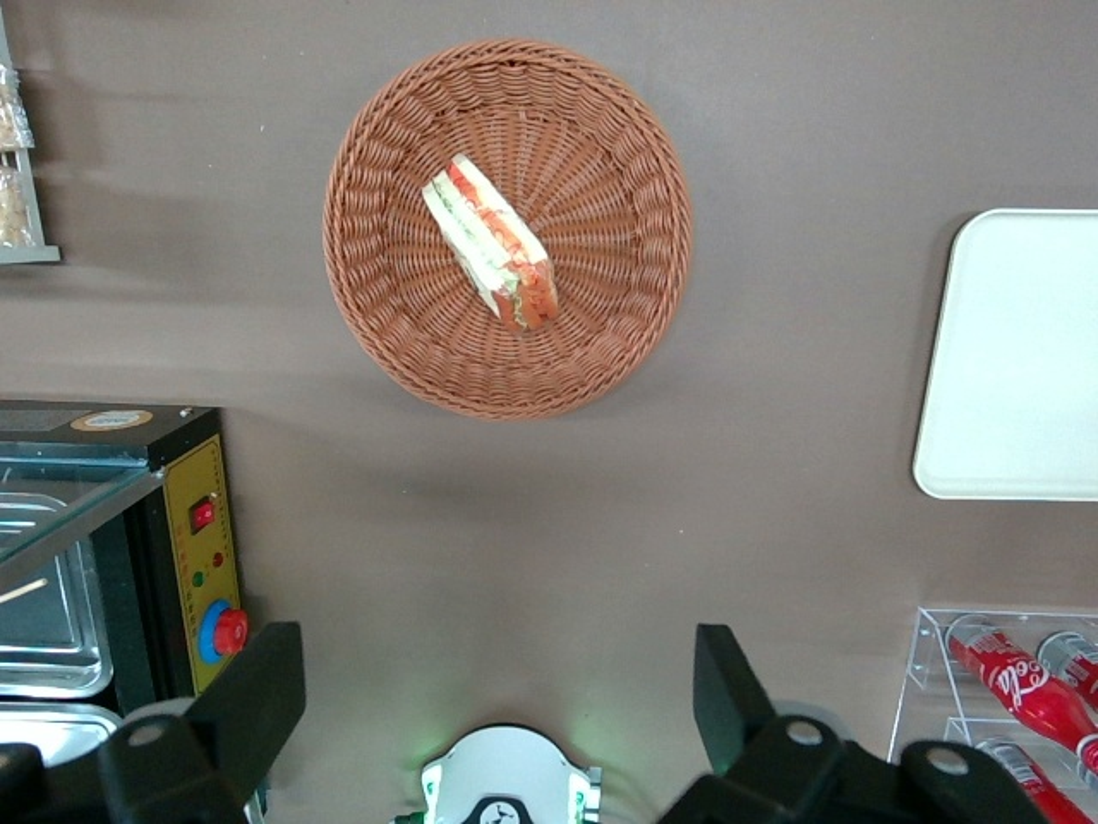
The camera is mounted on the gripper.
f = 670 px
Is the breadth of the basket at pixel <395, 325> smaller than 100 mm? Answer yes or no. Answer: no
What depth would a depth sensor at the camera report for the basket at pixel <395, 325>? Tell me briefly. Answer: It's 575 mm away.
